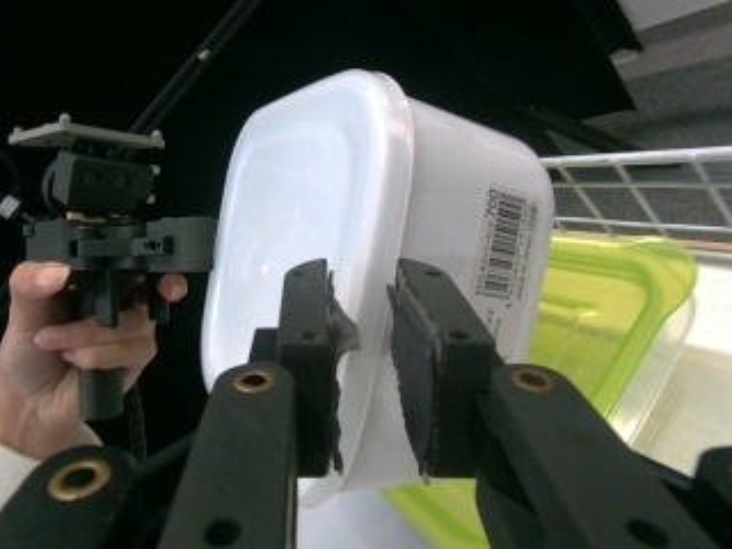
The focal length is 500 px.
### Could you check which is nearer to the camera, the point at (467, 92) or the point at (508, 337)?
The point at (508, 337) is closer.

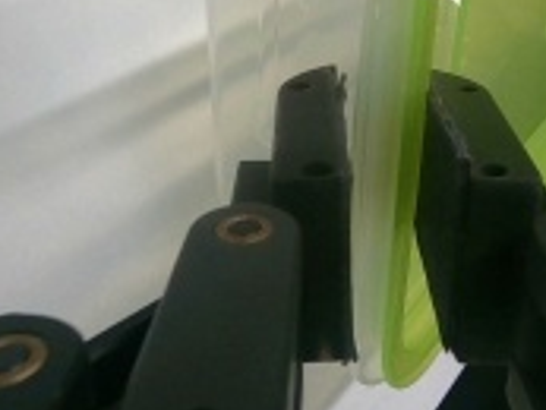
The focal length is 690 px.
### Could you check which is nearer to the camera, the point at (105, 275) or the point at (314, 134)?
The point at (314, 134) is closer.

